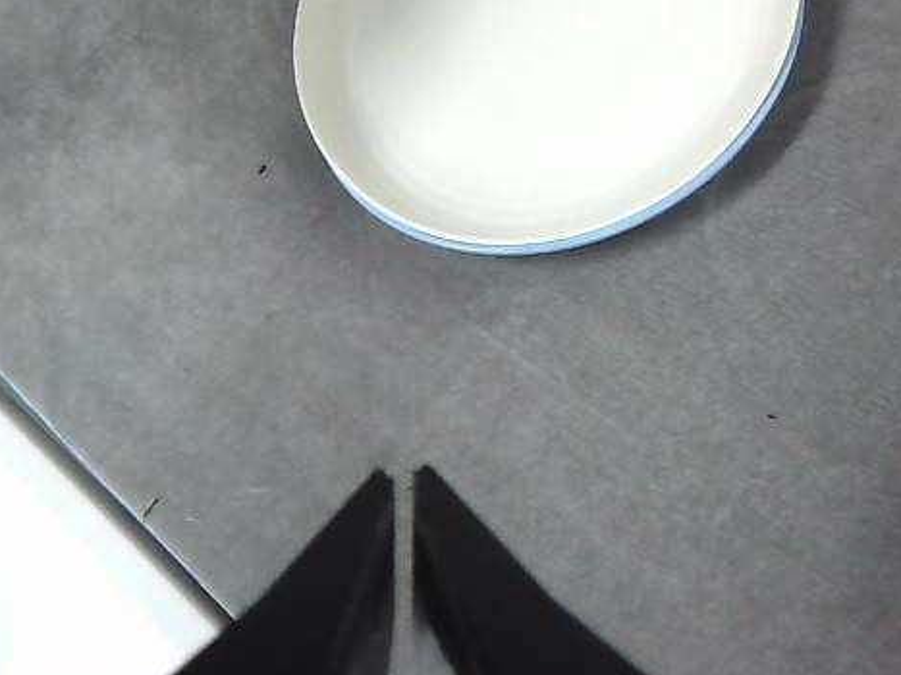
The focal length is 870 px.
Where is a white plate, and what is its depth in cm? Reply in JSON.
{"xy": [548, 22], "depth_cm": 37.4}
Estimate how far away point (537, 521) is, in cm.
31.0
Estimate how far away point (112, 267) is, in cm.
41.7
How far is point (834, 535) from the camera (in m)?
0.277
